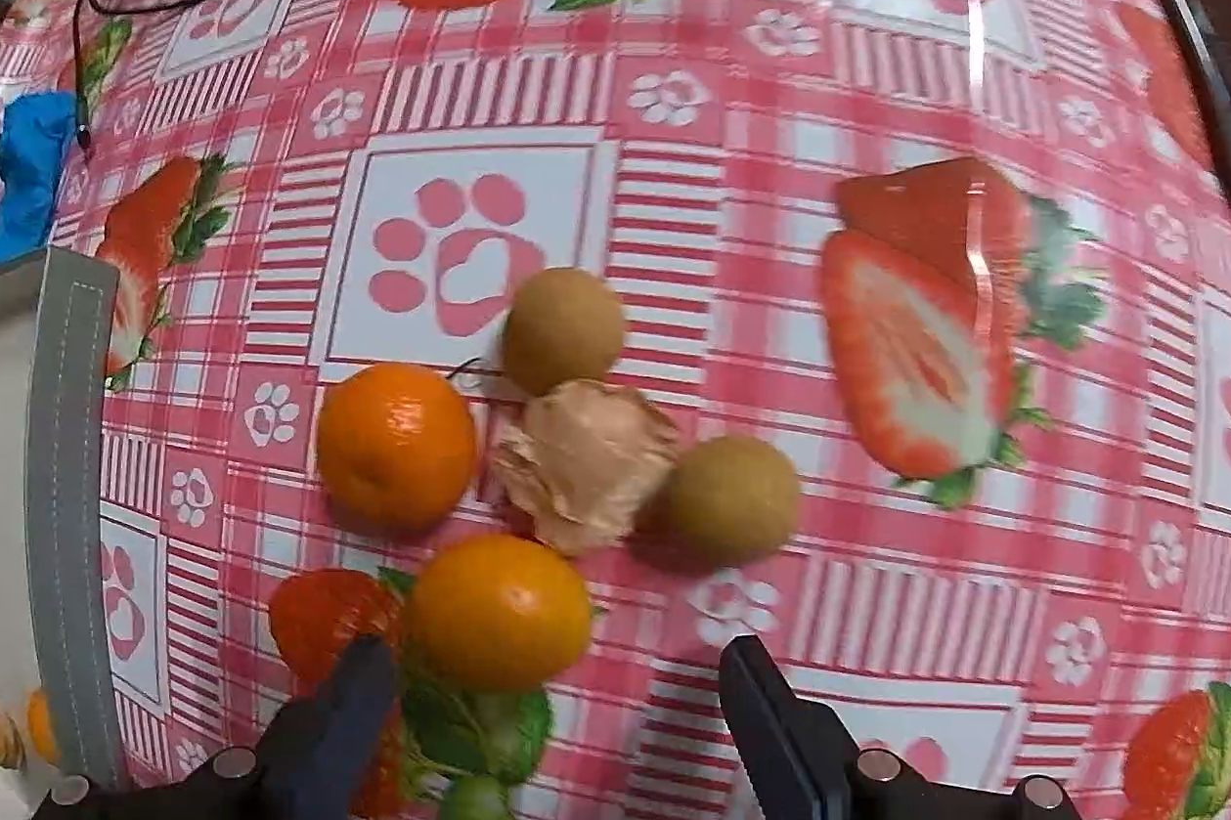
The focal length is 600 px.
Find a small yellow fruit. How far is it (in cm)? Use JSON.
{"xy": [495, 611], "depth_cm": 10.2}
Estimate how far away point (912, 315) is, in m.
0.107
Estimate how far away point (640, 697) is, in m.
0.124
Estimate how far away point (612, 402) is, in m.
0.113
